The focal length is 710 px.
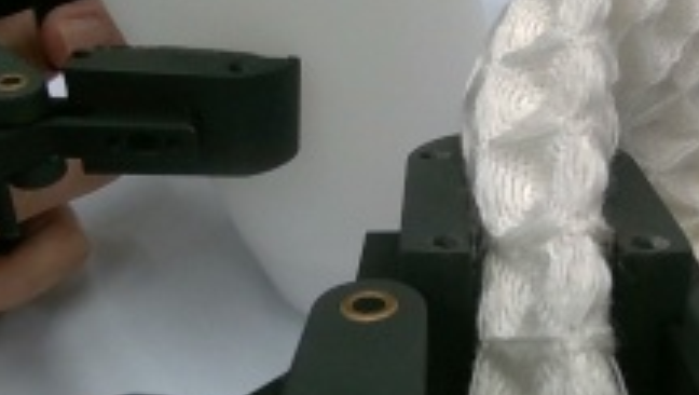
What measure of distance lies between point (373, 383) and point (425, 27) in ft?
0.34

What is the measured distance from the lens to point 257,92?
13.8cm

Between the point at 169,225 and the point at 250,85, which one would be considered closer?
the point at 250,85

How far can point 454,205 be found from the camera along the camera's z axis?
0.282 ft

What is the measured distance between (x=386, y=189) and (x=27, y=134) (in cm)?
7.5

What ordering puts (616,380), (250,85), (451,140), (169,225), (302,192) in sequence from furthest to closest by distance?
1. (169,225)
2. (302,192)
3. (250,85)
4. (451,140)
5. (616,380)

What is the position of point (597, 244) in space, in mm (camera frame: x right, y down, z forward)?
(27, 5, 75)

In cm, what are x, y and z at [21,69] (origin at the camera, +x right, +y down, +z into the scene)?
(-5.9, -2.3, 13.6)

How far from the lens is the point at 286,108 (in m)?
0.14

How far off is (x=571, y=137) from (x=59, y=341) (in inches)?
8.05

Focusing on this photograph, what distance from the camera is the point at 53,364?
0.23 meters

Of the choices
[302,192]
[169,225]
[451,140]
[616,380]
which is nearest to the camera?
[616,380]

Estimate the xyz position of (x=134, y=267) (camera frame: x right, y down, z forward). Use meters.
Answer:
(-0.072, 0.023, 0.254)

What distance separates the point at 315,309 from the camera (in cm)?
7.3

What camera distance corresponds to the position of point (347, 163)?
0.16 metres

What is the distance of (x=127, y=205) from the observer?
28.2 centimetres

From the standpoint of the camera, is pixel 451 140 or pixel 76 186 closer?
pixel 451 140

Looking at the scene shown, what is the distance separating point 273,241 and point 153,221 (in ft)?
0.32

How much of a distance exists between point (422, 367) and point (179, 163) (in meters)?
0.09

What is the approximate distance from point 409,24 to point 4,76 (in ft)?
0.25

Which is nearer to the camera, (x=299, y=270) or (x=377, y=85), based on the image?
(x=377, y=85)

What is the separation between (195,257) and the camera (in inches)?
9.74

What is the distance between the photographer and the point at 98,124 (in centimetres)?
13.8
